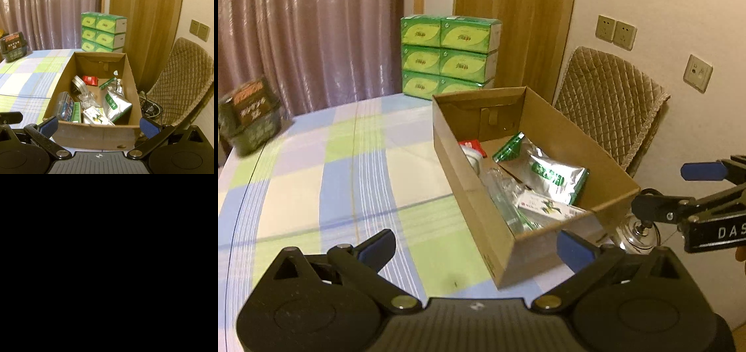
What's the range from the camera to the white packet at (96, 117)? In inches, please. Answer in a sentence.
The range from the camera to the white packet at (96, 117) is 13.3 inches.
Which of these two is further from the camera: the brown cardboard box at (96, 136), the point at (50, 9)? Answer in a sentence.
Between the brown cardboard box at (96, 136) and the point at (50, 9), the greater distance from the camera belongs to the point at (50, 9).
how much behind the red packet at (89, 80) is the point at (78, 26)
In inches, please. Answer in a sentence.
Along the optical axis, the point at (78, 26) is offset behind the red packet at (89, 80) by 36.2 inches.
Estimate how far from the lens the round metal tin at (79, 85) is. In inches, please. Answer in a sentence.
The scene depth at the round metal tin at (79, 85) is 17.0 inches.
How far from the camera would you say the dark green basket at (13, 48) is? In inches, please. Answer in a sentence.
The dark green basket at (13, 48) sits 23.7 inches from the camera.
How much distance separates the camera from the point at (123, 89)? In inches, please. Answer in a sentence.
Looking through the camera, the point at (123, 89) is about 19.6 inches away.
